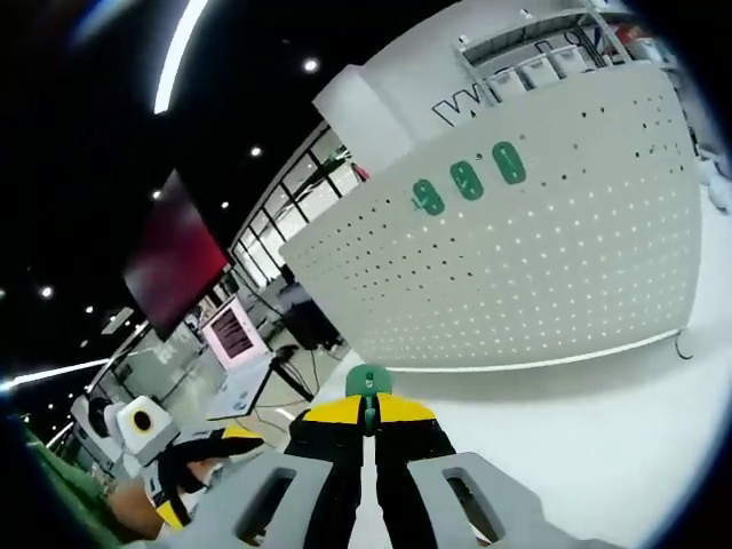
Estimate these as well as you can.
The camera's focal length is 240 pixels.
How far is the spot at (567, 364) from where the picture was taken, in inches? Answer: 10.8 inches
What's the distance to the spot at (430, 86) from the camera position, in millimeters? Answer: 1839 millimeters
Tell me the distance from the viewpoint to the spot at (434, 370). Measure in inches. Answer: 18.4 inches
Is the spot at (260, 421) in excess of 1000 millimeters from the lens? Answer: yes
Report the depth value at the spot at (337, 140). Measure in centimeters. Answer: 321.1 centimeters
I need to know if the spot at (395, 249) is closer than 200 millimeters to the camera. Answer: no
